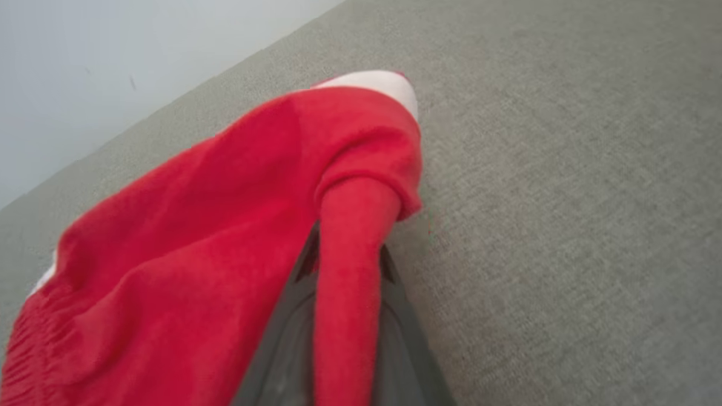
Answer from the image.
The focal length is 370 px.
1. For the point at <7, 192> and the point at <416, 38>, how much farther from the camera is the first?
Approx. 9.7 inches.
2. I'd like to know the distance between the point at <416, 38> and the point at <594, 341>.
Approx. 7.4 inches.
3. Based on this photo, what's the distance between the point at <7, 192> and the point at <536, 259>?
Approx. 25.3 inches.
